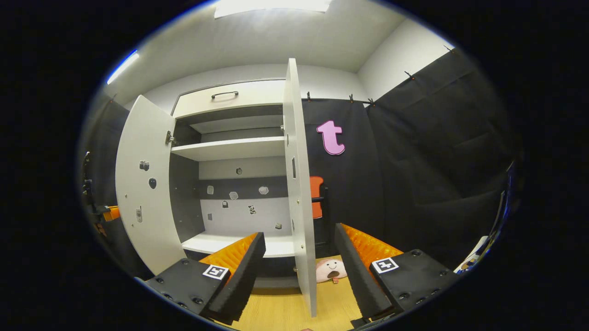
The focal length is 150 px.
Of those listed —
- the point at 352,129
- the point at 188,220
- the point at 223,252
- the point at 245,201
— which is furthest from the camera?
the point at 352,129

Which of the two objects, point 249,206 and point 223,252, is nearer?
point 223,252

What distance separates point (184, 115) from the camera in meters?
0.43

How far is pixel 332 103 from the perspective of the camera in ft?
3.44

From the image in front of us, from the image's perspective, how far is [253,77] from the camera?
150.7 centimetres

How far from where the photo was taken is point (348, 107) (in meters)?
1.06

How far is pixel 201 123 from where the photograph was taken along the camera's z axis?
556mm

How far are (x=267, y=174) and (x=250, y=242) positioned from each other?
62.3cm

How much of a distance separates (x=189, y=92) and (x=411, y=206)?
4.660 feet

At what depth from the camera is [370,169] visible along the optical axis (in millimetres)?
949

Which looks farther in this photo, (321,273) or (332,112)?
(332,112)

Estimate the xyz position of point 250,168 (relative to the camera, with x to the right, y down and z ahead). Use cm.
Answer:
(-22.9, -0.1, 72.8)

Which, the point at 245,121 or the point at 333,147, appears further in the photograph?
the point at 333,147

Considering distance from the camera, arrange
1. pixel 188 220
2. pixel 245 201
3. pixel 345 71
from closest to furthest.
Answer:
1. pixel 188 220
2. pixel 245 201
3. pixel 345 71

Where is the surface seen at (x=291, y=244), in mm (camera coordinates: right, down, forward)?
(-17, 367, 556)

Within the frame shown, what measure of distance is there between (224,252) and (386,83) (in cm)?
217.8

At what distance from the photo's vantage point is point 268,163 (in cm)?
74.4

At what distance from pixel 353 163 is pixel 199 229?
1036 millimetres

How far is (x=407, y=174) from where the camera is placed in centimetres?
76.5

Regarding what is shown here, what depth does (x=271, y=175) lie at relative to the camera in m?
0.74

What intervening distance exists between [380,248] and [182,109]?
2.394 feet

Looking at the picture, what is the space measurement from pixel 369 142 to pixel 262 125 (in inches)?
30.79

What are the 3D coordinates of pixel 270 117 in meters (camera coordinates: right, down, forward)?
(-0.110, -0.260, 0.618)
